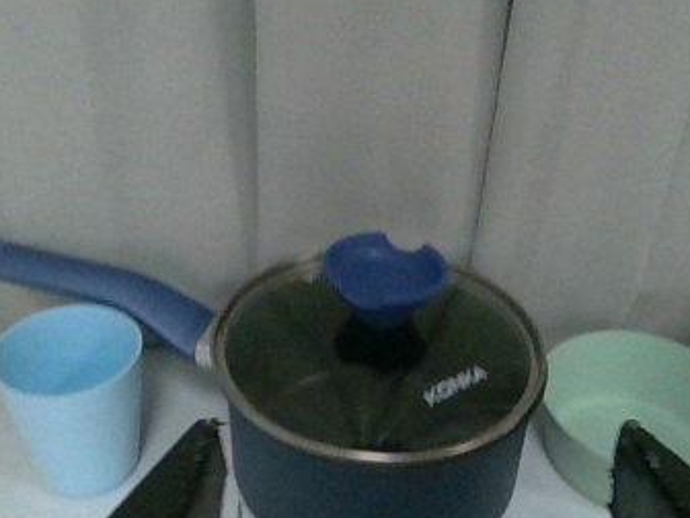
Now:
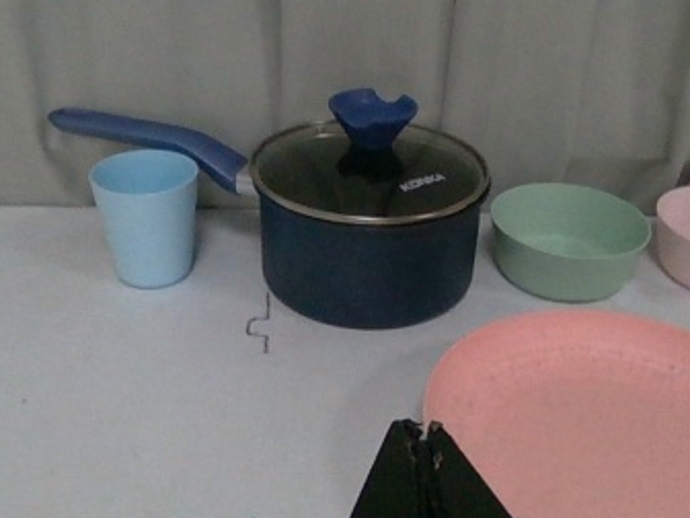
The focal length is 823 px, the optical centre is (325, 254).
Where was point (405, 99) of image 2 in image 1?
[428, 251]
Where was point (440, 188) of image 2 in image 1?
[479, 394]
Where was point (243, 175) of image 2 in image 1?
[205, 345]
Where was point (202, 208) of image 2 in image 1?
[153, 354]
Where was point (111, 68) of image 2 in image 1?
[26, 192]
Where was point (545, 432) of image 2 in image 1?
out of view
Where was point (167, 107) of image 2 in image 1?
[104, 239]
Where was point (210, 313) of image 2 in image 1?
out of view
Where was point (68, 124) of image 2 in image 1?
out of view
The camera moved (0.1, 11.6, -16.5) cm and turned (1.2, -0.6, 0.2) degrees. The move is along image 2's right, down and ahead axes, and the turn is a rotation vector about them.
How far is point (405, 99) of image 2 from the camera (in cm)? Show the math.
Same point in image 1: (428, 251)
Lens distortion: small
Without the rotation = (428, 251) rotated by (-1.2, 0.6, -0.2) degrees = (437, 268)
Shift in y = 268 - 99 = 169 px
Pixels from centre = 268 - 254 = 14 px
Depth = (focal length × move down - pixels from centre × move ahead) / shift = (823 × 11.6 - 14 × (-16.5)) / 169 = (9546.8 - (-231)) / 169 = 9777.8 / 169 = 57.9 cm
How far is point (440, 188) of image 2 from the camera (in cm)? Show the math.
Same point in image 1: (479, 394)
Lens distortion: small
Without the rotation = (479, 394) rotated by (-1.2, 0.6, -0.2) degrees = (489, 412)
Shift in y = 412 - 188 = 224 px
Pixels from centre = 412 - 254 = 158 px
Depth = (focal length × move down - pixels from centre × move ahead) / shift = (823 × 11.6 - 158 × (-16.5)) / 224 = (9546.8 - (-2607)) / 224 = 12153.8 / 224 = 54.3 cm
